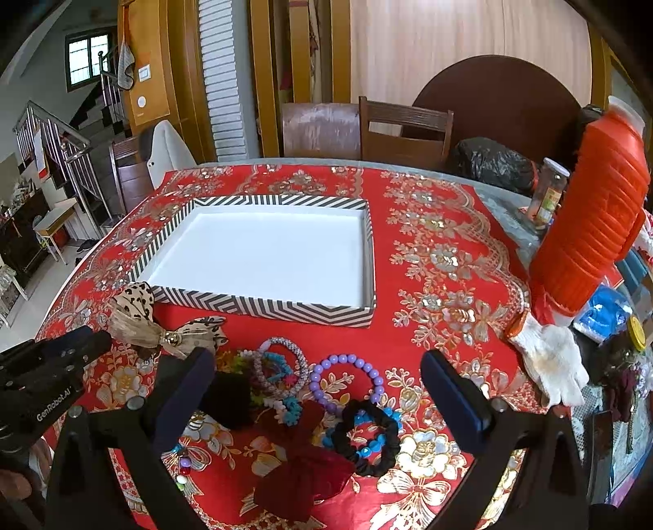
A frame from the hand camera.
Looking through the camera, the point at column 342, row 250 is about 36.1 centimeters away.
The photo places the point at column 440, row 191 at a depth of 51.4 centimeters.
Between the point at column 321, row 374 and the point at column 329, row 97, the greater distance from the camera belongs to the point at column 329, row 97.
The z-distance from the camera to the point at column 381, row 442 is 17.5 centimeters.
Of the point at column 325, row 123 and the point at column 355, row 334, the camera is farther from the point at column 325, row 123.
